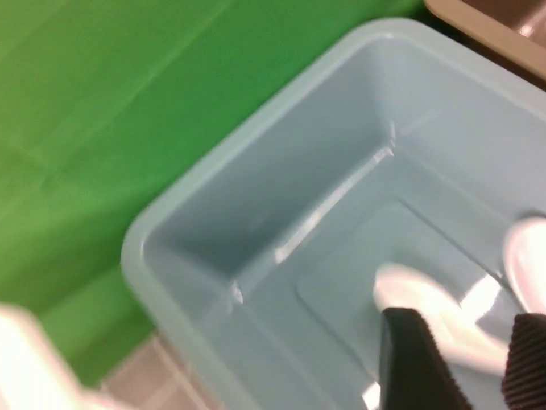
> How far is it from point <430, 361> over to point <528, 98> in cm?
Between point <430, 361> and point <528, 98>, the distance is 21.8 cm.
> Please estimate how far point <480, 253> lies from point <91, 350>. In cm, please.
The direct distance between point <480, 253> and point <91, 350> works out to 26.1 cm.
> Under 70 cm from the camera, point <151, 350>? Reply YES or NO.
YES
